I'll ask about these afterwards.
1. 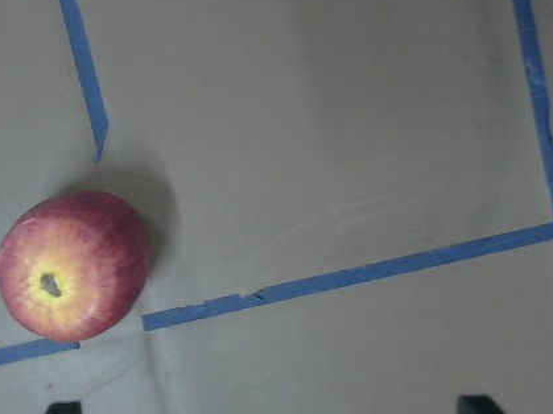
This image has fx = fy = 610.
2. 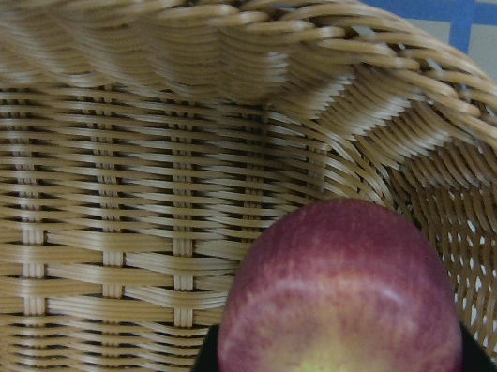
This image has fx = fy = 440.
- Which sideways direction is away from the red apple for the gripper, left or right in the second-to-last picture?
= right
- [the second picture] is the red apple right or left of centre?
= right
